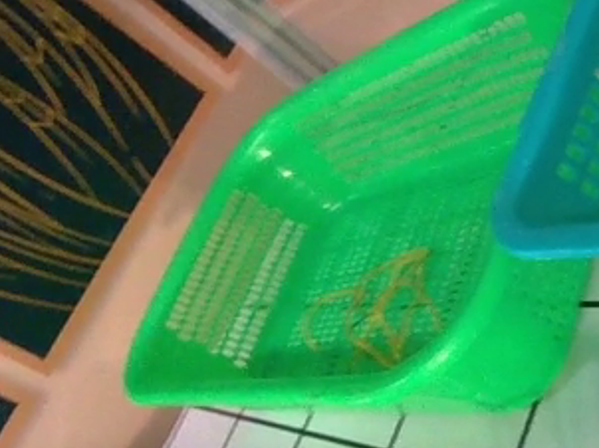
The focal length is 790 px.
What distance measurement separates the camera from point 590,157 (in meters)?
0.328

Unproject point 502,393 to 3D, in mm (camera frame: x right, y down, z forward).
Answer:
(96, 80, 358)

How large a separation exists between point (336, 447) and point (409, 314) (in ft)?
0.321

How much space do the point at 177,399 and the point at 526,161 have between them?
0.904 feet

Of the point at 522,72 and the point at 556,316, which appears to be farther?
the point at 522,72

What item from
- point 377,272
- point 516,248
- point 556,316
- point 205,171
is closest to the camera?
point 516,248

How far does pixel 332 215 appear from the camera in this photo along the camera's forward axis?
675mm

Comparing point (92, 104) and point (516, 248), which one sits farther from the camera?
point (92, 104)

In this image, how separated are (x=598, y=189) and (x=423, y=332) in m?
0.183

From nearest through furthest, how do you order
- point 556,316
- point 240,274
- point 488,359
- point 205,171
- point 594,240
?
point 594,240, point 488,359, point 556,316, point 240,274, point 205,171

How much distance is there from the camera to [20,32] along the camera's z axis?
0.759 metres

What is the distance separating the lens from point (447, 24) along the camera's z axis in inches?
19.13

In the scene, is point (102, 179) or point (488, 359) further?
point (102, 179)

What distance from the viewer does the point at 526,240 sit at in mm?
287

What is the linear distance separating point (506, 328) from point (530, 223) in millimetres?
55

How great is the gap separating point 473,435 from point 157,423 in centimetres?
44.7

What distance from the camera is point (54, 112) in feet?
2.514

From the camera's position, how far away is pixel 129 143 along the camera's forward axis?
31.35 inches

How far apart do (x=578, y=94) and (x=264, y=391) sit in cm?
21.1

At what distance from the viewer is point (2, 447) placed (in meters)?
0.715

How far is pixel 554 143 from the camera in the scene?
0.324 metres

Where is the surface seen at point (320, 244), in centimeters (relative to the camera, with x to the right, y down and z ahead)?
(1.9, 1.8, 66.7)

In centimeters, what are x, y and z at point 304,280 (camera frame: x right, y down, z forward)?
(0.5, 4.7, 65.5)
